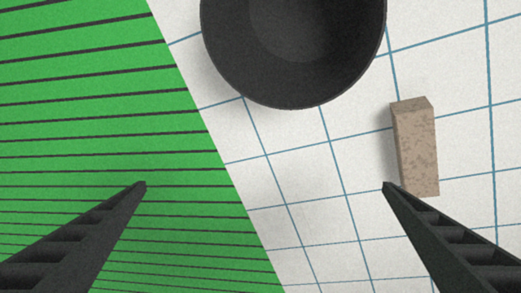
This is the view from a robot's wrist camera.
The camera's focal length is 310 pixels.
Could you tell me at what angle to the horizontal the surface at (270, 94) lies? 89°
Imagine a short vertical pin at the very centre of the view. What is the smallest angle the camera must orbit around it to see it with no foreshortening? 58°
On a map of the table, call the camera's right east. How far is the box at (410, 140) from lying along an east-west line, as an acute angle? 72°
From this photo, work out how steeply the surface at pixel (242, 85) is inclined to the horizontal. 89°
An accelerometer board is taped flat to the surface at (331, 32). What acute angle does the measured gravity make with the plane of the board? 90°
